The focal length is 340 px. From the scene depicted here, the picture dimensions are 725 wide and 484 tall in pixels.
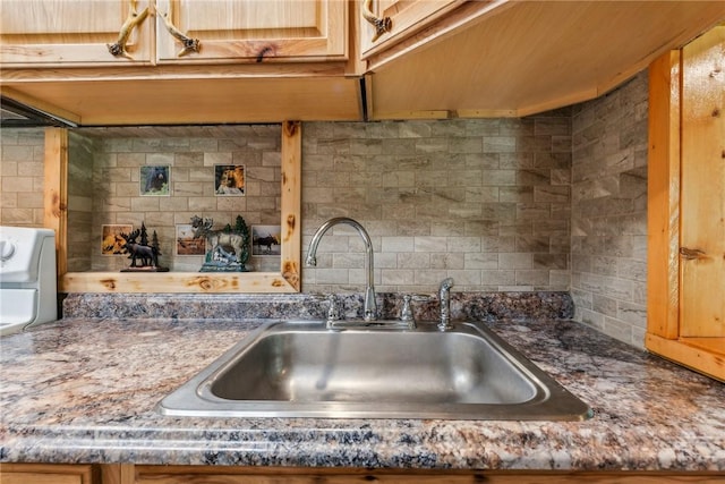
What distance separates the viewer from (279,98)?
1.03 m

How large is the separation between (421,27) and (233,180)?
89cm

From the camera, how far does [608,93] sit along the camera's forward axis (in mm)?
1016

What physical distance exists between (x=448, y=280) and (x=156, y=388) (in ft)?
2.60

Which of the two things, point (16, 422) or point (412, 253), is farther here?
point (412, 253)

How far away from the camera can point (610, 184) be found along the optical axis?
1.00 metres

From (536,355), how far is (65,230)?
160cm

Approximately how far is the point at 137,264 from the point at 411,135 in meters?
1.14

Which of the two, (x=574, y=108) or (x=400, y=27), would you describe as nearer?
(x=400, y=27)

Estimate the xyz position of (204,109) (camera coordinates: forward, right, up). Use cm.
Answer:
(113, -53, 44)

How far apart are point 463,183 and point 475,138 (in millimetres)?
161

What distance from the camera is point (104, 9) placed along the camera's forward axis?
2.83 ft

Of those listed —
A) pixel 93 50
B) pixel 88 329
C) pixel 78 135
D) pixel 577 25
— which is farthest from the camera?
pixel 78 135

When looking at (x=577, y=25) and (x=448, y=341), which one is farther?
(x=448, y=341)

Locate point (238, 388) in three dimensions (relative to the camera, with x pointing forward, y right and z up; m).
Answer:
(0.81, -0.30, -0.35)

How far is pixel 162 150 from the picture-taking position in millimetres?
1320

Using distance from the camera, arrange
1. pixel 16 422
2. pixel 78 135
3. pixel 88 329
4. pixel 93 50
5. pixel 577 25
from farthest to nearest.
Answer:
1. pixel 78 135
2. pixel 88 329
3. pixel 93 50
4. pixel 577 25
5. pixel 16 422

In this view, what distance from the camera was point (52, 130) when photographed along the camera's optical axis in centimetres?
125

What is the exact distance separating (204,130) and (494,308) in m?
1.22

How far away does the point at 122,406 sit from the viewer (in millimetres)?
573

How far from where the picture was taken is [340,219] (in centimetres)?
107

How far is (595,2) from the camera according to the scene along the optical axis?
0.64 m

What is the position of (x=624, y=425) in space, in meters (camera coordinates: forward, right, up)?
(0.52, 0.40, -0.28)
